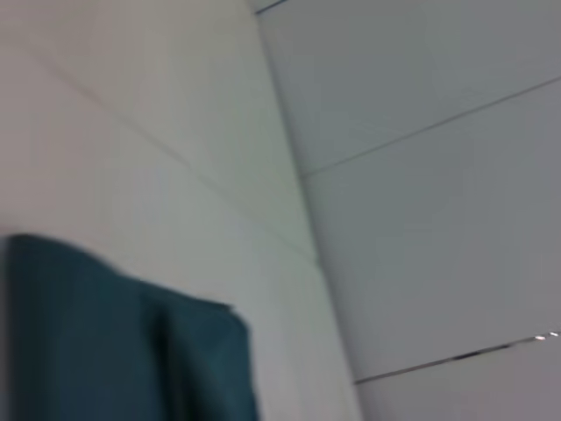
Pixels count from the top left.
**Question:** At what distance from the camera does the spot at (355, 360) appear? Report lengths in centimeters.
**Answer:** Close to 88.6cm.

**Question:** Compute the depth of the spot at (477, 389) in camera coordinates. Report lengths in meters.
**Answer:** It's about 0.811m away.

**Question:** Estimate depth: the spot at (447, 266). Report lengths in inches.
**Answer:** Its depth is about 34.3in.

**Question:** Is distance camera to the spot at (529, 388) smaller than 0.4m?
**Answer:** no

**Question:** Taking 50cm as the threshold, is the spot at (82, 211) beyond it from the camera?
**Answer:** no

